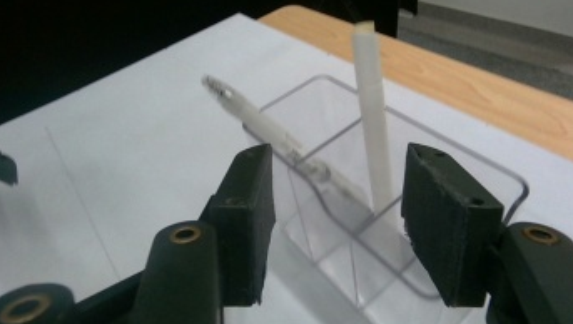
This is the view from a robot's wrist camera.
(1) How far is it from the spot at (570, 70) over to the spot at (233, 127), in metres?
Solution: 1.488 metres
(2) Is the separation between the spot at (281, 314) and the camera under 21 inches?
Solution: yes
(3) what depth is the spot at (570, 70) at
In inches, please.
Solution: 50.7 inches
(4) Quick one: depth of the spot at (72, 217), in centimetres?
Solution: 31.4 centimetres
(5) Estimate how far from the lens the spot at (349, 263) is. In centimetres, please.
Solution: 17.3 centimetres
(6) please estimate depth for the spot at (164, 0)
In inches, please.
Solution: 34.3 inches
